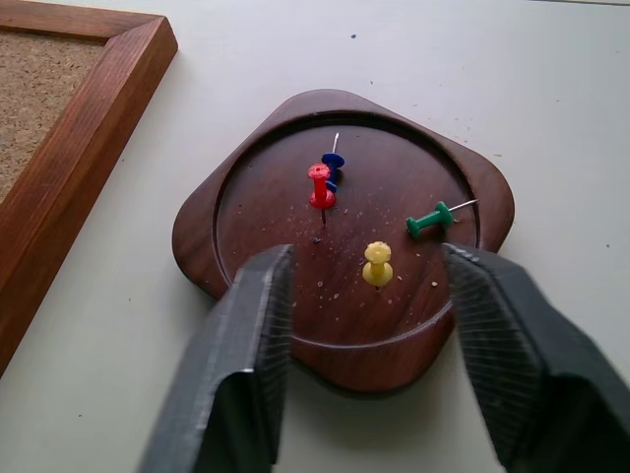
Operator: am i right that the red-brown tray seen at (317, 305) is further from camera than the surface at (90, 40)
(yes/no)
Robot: no
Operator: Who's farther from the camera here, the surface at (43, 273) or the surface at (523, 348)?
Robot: the surface at (43, 273)
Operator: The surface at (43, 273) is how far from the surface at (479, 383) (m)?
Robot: 0.139 m
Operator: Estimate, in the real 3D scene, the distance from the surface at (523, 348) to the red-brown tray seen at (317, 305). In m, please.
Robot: 0.067 m
